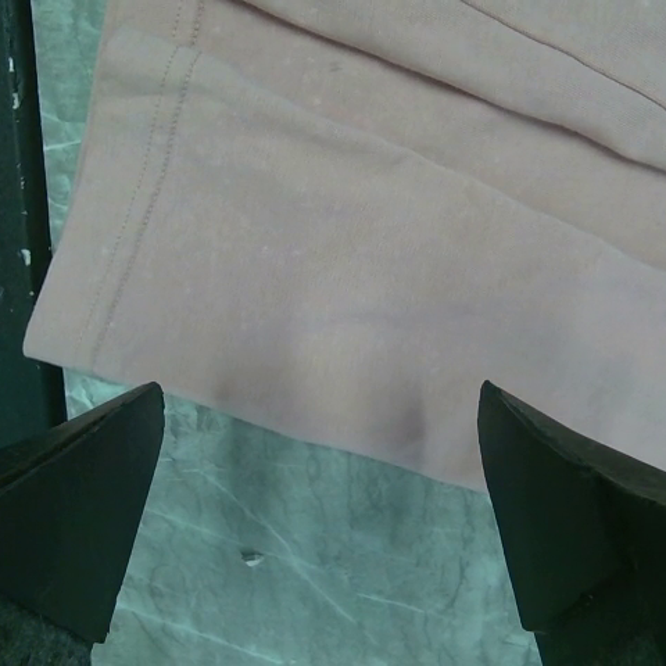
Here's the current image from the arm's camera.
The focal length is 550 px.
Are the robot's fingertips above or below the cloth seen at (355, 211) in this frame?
below
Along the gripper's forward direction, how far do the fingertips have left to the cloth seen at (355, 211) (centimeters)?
~7 centimeters
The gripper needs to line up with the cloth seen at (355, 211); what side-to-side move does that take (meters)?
right: 0.01 meters
